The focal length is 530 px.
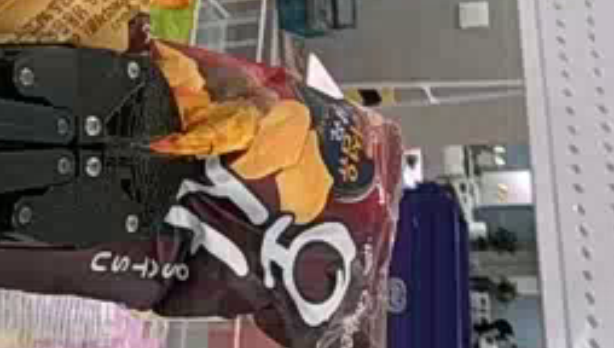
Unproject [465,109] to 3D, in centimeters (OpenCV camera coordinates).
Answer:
(73.0, -29.5, 234.7)

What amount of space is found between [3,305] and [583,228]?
0.378 metres

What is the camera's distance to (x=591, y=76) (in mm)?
400

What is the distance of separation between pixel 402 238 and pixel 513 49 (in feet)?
4.198

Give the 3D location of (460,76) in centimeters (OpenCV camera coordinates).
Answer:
(66.2, -42.1, 218.8)

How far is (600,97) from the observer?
1.292 ft

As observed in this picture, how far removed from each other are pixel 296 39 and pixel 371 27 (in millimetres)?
502

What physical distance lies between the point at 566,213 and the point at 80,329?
1.123 ft

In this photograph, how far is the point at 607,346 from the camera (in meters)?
0.353

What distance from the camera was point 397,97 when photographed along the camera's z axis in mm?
2301

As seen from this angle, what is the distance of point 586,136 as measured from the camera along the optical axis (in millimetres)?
390

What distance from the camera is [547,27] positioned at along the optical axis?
422 millimetres

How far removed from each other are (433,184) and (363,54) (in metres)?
1.296

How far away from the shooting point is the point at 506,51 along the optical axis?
212.8 centimetres

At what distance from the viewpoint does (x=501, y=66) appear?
212.4 cm

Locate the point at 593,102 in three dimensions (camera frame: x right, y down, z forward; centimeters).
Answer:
(22.8, -5.6, 39.4)

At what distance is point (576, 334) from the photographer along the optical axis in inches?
14.19
